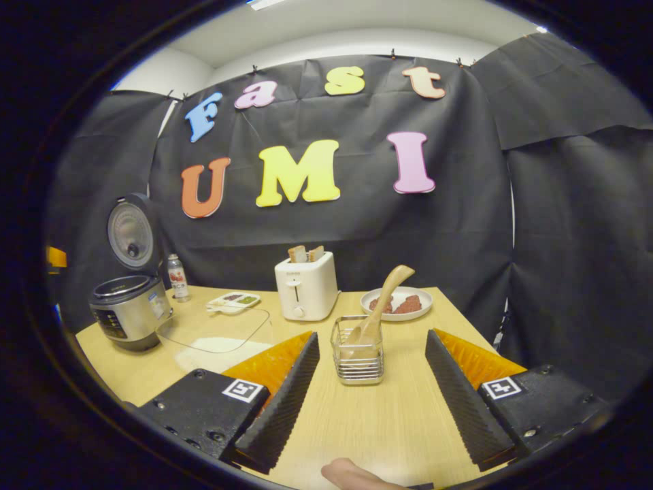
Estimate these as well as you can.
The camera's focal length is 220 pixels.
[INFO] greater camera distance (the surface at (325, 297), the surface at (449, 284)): the surface at (449, 284)
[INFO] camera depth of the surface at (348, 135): 83 centimetres
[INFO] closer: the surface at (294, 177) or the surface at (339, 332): the surface at (339, 332)
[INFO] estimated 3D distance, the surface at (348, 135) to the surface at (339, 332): 85 centimetres
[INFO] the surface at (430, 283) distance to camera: 79 centimetres
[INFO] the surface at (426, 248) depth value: 78 centimetres
